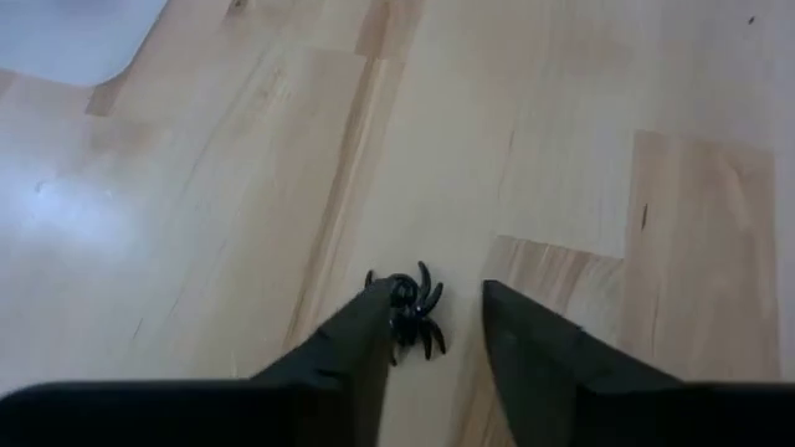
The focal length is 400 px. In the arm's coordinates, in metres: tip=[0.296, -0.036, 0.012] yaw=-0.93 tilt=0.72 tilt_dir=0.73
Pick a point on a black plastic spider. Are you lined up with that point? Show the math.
Black plastic spider: at (413, 298)
Going straight down, the gripper lands at: (438, 309)
Error right in the image ≈ -0.008 m
Error up in the image ≈ 0.003 m
Image right, in the arm's axes = (cos(yaw), sin(yaw)) = (cos(-0.93), sin(-0.93)) = (0.598, -0.802)
Image up, in the arm's axes = (-sin(yaw), cos(yaw)) = (0.802, 0.598)
Move = error right * image right + error up * image up = -0.008 * (0.598, -0.802) + 0.003 * (0.802, 0.598) = (-0.002, 0.008) m
Target = tip + move = (0.296, -0.036) + (-0.002, 0.008) = (0.294, -0.028) m
Length of the move = sqrt((-0.002)^2 + 0.008^2) = 0.008 m
Lined up (within 0.02 m)? 0.008 < 0.02, so yes
